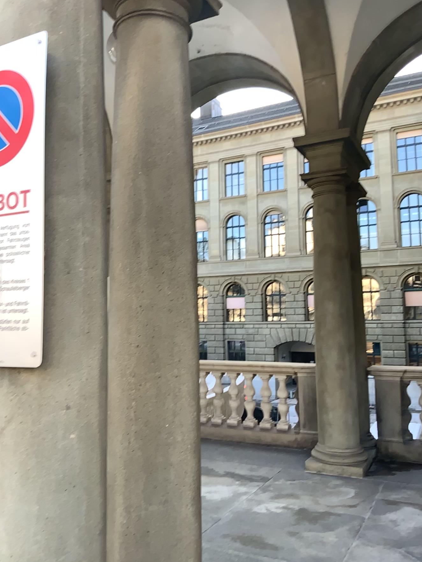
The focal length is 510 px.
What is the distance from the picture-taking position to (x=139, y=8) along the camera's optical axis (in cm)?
229

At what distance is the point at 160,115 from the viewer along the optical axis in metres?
2.26

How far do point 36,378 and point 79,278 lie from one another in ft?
1.12

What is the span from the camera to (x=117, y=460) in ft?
6.56

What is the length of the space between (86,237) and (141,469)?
3.30ft

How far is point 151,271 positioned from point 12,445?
91cm

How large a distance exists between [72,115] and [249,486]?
4.00 metres

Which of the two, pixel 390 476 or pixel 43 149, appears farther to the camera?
pixel 390 476

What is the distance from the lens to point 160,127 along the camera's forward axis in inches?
88.5

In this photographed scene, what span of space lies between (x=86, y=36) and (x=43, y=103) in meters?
0.35

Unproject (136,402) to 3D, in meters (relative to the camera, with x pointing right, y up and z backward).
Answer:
(-0.30, -0.50, -2.10)

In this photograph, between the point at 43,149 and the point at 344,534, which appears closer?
the point at 43,149

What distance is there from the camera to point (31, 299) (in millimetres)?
1479

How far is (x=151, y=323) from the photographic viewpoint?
2147 mm

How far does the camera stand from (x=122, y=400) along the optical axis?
2070mm

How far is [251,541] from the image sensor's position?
3571mm

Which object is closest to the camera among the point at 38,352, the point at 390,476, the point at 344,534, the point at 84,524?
the point at 38,352

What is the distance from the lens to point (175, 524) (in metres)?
2.11

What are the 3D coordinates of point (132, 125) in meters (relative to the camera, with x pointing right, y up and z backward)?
(-0.35, 0.68, -2.21)

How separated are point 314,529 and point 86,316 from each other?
2.91m

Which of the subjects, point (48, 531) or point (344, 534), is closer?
point (48, 531)

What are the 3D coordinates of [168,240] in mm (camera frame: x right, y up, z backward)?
(-188, 179, -2213)

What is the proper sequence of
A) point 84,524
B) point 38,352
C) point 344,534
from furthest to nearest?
1. point 344,534
2. point 84,524
3. point 38,352
